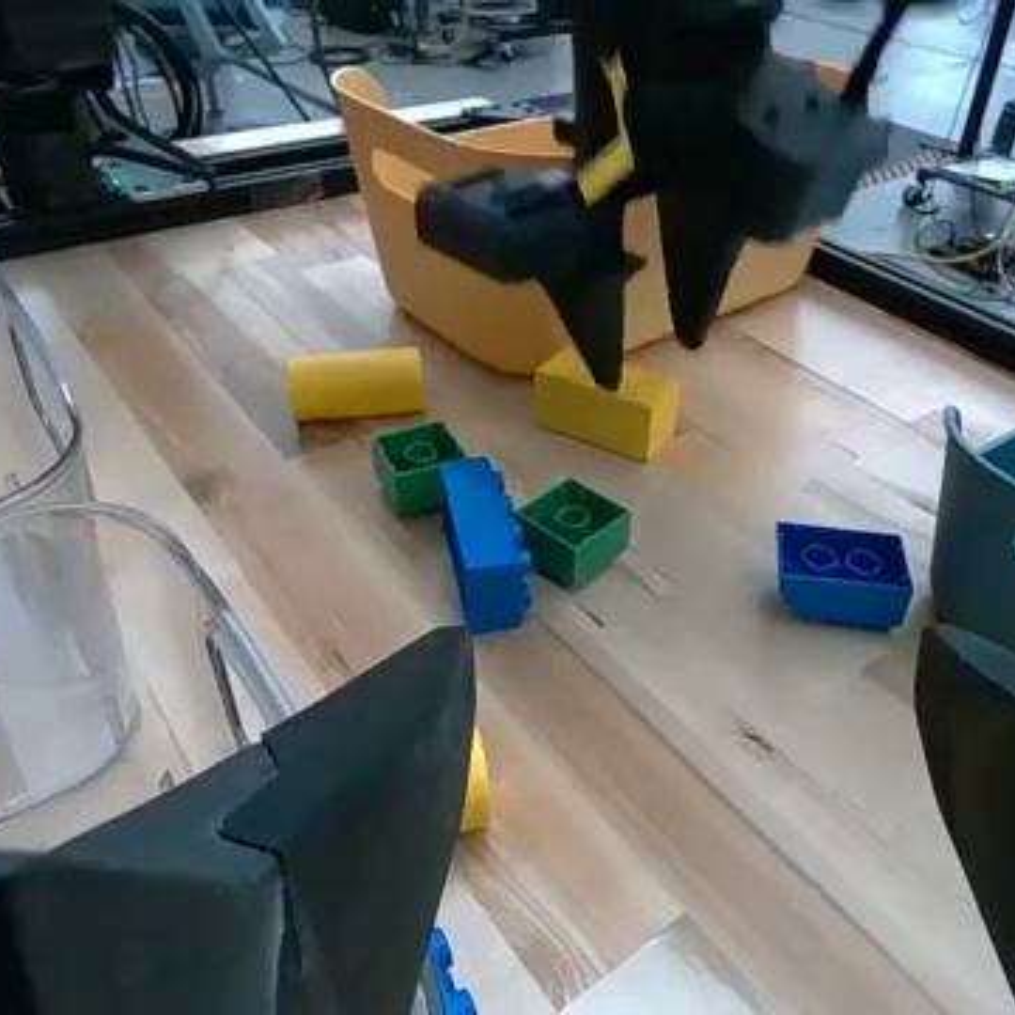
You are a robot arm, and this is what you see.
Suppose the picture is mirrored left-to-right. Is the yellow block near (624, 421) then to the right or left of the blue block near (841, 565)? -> right
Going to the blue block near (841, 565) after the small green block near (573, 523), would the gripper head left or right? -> right
